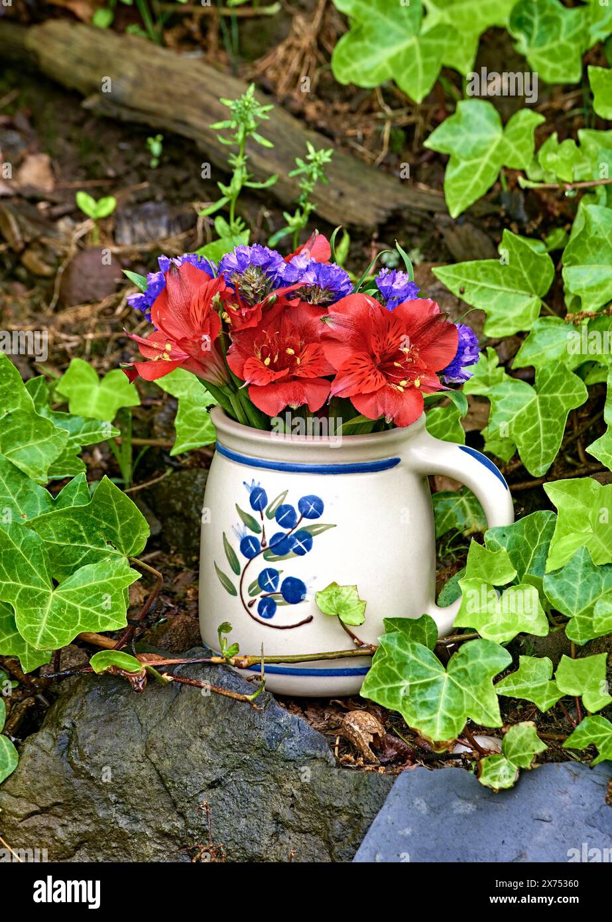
[INFO] point-to-point distance the mug handle at (472, 479)–the flower bouquet at (300, 337): 10 cm
[INFO] point-to-point distance the ceramic mug at (324, 539)–the ivy leaf at (437, 686): 8 cm
[INFO] point-to-point distance point (102, 608)–the slender green sprig at (238, 158): 27 cm
[INFO] point-to-point distance point (604, 506)–point (514, 185): 32 cm
[INFO] camera depth of the mug handle at (472, 479): 66 cm
